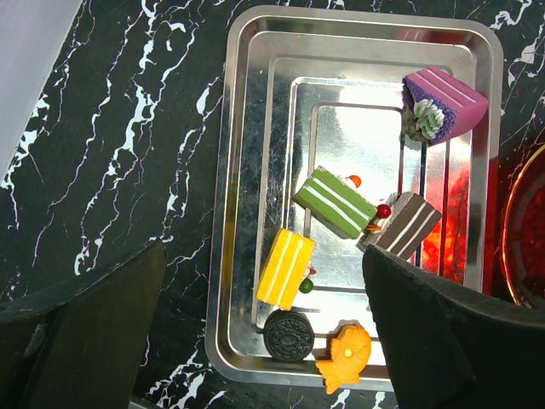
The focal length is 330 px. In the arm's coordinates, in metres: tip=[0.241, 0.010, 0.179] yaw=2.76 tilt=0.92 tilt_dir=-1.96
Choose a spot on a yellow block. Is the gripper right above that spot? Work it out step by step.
Yellow block: at (290, 255)
Spot straight below the gripper: (261, 235)
Offset right in the picture ≈ 0.024 m
Offset up in the picture ≈ -0.015 m
Picture right, in the arm's axes = (cos(yaw), sin(yaw)) = (cos(2.76), sin(2.76)) = (-0.928, 0.372)
Picture up, in the arm's axes = (-sin(yaw), cos(yaw)) = (-0.372, -0.928)
Move = offset right × picture right + offset up × picture up = 0.024 × (-0.928, 0.372) + (-0.015) × (-0.372, -0.928) = (-0.017, 0.023) m
Target = tip + move = (0.241, 0.010) + (-0.017, 0.023) = (0.224, 0.033) m
Distance to move = √((-0.017)² + 0.023²) = 0.029 m
Lined up (within 0.02 m)? 0.029 ≥ 0.02, so no
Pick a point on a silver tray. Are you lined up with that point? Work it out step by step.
Silver tray: at (312, 94)
Spot straight below the gripper: (261, 235)
Offset right in the picture ≈ 0.047 m
Offset up in the picture ≈ 0.133 m
Picture right, in the arm's axes = (cos(yaw), sin(yaw)) = (cos(2.76), sin(2.76)) = (-0.928, 0.372)
Picture up, in the arm's axes = (-sin(yaw), cos(yaw)) = (-0.372, -0.928)
Move = offset right × picture right + offset up × picture up = 0.047 × (-0.928, 0.372) + 0.133 × (-0.372, -0.928) = (-0.093, -0.106) m
Target = tip + move = (0.241, 0.010) + (-0.093, -0.106) = (0.148, -0.096) m
Distance to move = √((-0.093)² + (-0.106)²) = 0.141 m
Lined up (within 0.02 m)? 0.141 ≥ 0.02, so no
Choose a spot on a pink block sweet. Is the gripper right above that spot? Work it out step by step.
Pink block sweet: at (449, 108)
Spot straight below the gripper: (261, 235)
Offset right in the picture ≈ 0.148 m
Offset up in the picture ≈ 0.102 m
Picture right, in the arm's axes = (cos(yaw), sin(yaw)) = (cos(2.76), sin(2.76)) = (-0.928, 0.372)
Picture up, in the arm's axes = (-sin(yaw), cos(yaw)) = (-0.372, -0.928)
Move = offset right × picture right + offset up × picture up = 0.148 × (-0.928, 0.372) + 0.102 × (-0.372, -0.928) = (-0.175, -0.040) m
Target = tip + move = (0.241, 0.010) + (-0.175, -0.040) = (0.066, -0.030) m
Distance to move = √((-0.175)² + (-0.040)²) = 0.180 m
Lined up (within 0.02 m)? 0.180 ≥ 0.02, so no
